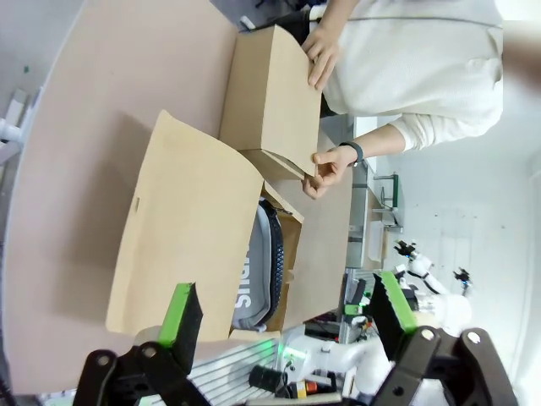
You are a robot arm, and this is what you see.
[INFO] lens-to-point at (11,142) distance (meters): 0.220
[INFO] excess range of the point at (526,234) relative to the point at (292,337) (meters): 1.451
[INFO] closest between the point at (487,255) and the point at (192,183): point at (192,183)
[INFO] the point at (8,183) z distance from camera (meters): 0.216
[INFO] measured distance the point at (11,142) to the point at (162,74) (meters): 0.225
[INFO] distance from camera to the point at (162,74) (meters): 0.378
